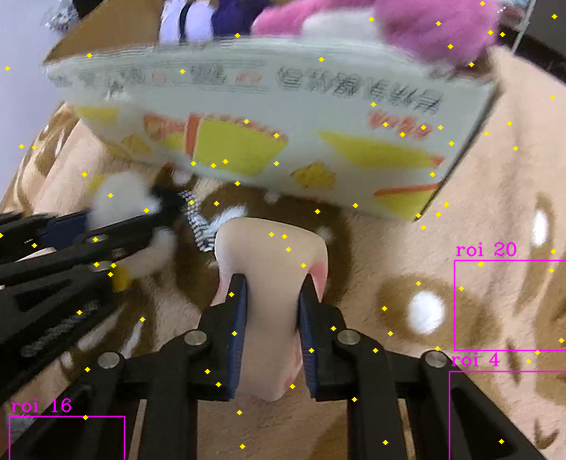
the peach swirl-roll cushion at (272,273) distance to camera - 0.11 metres
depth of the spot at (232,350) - 0.08 metres
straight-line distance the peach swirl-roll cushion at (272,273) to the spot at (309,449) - 0.12 metres
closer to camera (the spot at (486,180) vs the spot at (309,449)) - the spot at (309,449)
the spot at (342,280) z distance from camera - 0.17 metres
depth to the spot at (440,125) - 0.09 metres
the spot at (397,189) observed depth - 0.13 metres
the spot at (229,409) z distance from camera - 0.15 metres
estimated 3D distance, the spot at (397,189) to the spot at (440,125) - 0.05 metres
